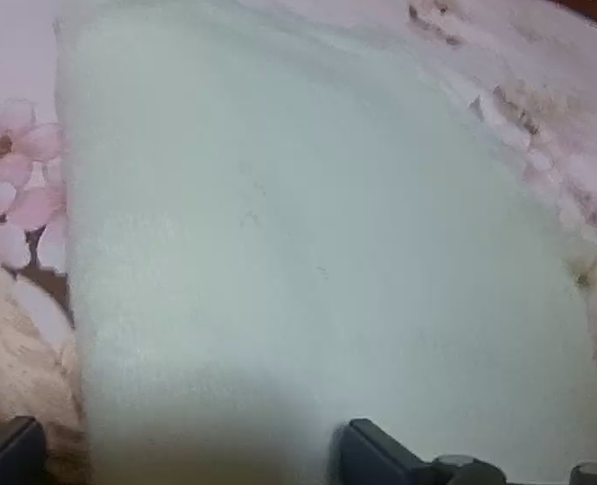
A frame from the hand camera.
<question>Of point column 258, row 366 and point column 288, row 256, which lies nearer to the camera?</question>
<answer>point column 258, row 366</answer>
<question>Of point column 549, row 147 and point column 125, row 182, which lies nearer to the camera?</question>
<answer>point column 125, row 182</answer>
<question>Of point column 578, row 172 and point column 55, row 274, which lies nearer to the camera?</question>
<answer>point column 55, row 274</answer>
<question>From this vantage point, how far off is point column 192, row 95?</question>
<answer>8 inches</answer>
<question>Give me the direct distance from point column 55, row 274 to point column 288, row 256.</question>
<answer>3 inches</answer>
